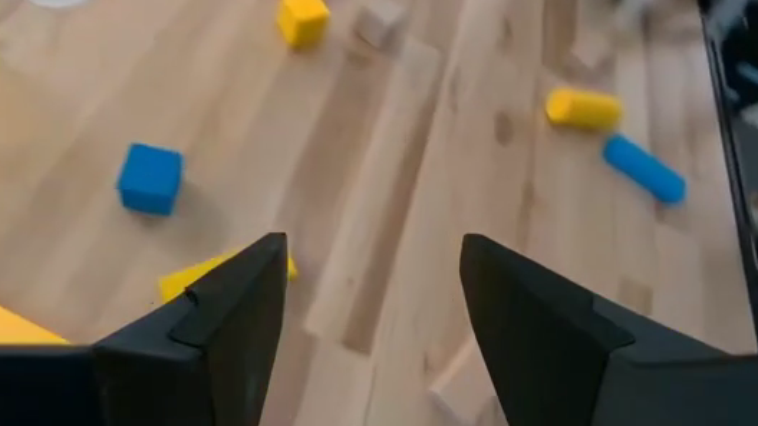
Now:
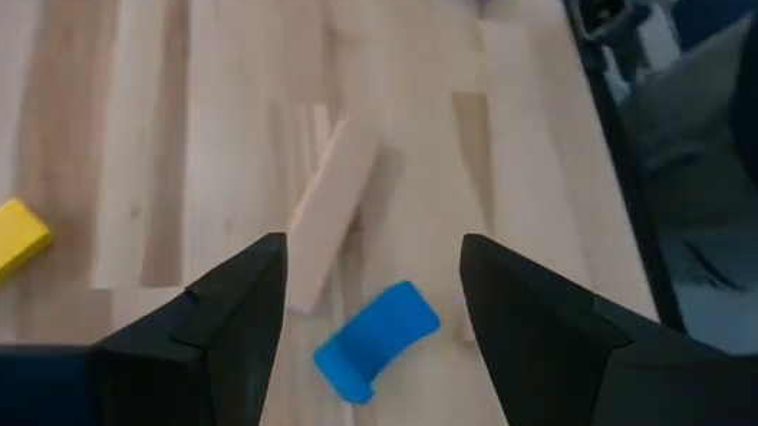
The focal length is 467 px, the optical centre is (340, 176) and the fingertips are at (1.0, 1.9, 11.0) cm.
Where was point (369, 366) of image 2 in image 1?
out of view
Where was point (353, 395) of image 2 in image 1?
out of view
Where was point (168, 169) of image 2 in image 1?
[383, 256]
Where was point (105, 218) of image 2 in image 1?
[327, 277]
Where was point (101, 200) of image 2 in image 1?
[328, 260]
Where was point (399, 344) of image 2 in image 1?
out of view
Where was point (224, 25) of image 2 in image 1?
[450, 157]
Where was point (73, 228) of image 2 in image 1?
[305, 275]
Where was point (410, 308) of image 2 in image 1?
out of view
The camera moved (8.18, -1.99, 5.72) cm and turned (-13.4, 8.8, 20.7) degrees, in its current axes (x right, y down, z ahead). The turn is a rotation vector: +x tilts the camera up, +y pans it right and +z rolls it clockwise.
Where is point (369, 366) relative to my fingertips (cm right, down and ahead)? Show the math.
Same point in image 1: out of view, so can't triangulate
Depth ≈ 24.0 cm
Right of the camera = (x − centre x) × depth ÷ focal length = (369 − 340) × 24.0 ÷ 467 = 1.5 cm
Down from the camera = (y − centre y) × depth ÷ focal length = (366 − 176) × 24.0 ÷ 467 = 9.8 cm
From the fingertips = (right, down, depth) − fingertips = (1.5, 9.8, 24.0) − (1.0, 1.9, 11.0) = (0.5, 7.9, 13.0) cm
Would closing now pinch that exact spot? no
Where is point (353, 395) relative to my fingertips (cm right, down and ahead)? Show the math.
Same point in image 1: out of view, so can't triangulate
Depth ≈ 23.0 cm
Right of the camera = (x − centre x) × depth ÷ focal length = (353 − 340) × 23.0 ÷ 467 = 0.6 cm
Down from the camera = (y − centre y) × depth ÷ focal length = (395 − 176) × 23.0 ÷ 467 = 10.8 cm
From the fingertips = (right, down, depth) − fingertips = (0.6, 10.8, 23.0) − (1.0, 1.9, 11.0) = (-0.4, 8.9, 12.0) cm
Would closing now pinch that exact spot? no
